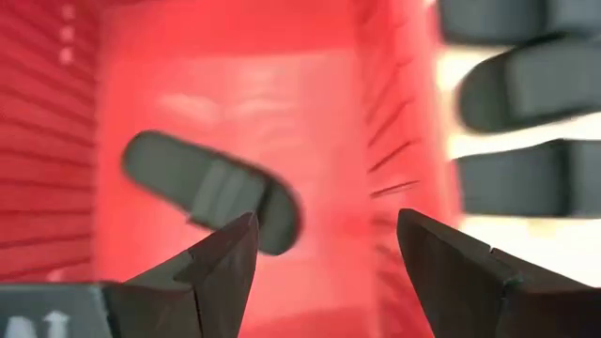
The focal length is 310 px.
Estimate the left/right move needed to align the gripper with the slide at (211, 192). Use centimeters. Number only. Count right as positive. -12.0
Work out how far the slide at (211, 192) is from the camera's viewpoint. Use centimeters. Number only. 36.4
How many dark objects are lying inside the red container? There is one dark object inside the red container.
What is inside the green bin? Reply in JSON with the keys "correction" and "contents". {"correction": "the bin is red, not green", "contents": "one dark, elongated object with rounded ends"}
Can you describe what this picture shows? A gripper with two dark fingers is held over a red container with a dark, rounded-end object in it, and more similar objects lie on a pale surface to the right.
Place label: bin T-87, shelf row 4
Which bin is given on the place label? The label gives bin T-87.
